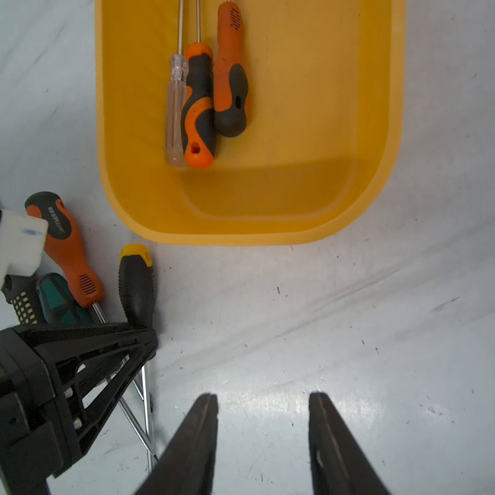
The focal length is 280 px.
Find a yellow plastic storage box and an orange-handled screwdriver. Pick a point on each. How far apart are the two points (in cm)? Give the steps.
Yellow plastic storage box: pixel (296, 177), depth ≈ 19.4 cm
Orange-handled screwdriver: pixel (230, 96), depth ≈ 18.0 cm
Gap across the image ≈ 6.4 cm
Depth gap = 19.4 − 18.0 = 1.4 cm
Straight-line distance = √(gap across the image² + depth gap²) = √(6.4² + 1.4²) = 6.6 cm
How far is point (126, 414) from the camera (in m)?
0.241
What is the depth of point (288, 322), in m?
0.201
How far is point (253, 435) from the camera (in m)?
0.210
